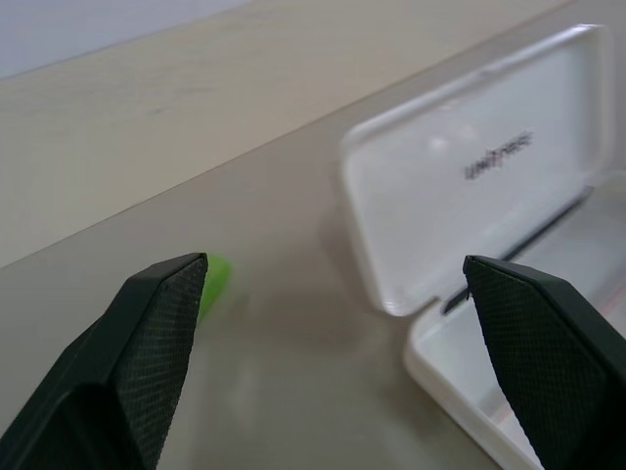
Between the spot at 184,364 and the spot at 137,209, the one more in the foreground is the spot at 184,364.
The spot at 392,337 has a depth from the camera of 176mm.
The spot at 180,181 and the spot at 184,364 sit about 234mm from each other.
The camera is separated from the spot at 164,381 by 72mm.
